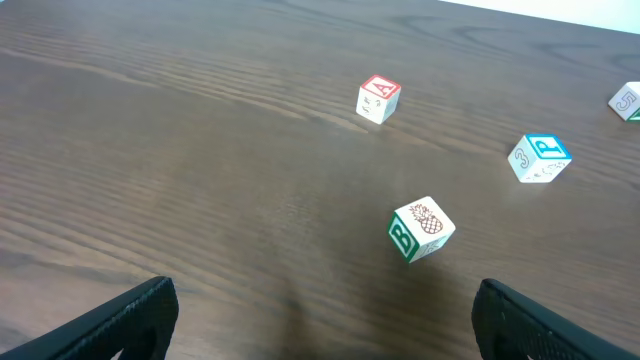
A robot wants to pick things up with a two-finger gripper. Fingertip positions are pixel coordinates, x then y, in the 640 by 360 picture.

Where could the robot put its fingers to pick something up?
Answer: [[354, 94], [399, 118]]

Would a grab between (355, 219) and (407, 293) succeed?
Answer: No

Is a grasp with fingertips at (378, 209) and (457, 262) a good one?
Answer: Yes

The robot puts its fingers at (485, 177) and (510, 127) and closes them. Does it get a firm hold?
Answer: No

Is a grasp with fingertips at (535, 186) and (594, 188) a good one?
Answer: No

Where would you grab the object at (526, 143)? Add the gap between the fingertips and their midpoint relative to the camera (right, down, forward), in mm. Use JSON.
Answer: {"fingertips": [[501, 179], [574, 169]], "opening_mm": 75, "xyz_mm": [187, -5, 279]}

